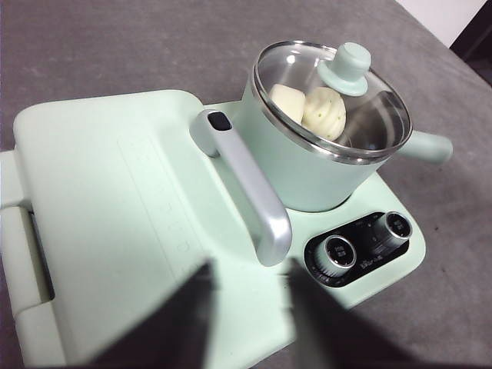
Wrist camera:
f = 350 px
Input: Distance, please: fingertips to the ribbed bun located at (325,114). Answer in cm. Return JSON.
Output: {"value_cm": 24.0}
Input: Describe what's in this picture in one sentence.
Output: A pale green countertop appliance with a silver handle and two control knobs sits on a grey-brown surface, with a glass-lidded pot on it holding a couple of cream-coloured pieces that look like buns.
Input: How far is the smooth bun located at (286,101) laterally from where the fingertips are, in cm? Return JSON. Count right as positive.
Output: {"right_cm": 3.3}
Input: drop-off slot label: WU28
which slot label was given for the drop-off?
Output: WU28
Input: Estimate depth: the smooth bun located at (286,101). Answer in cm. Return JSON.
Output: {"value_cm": 32.8}
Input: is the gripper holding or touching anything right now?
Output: Nothing that can be seen
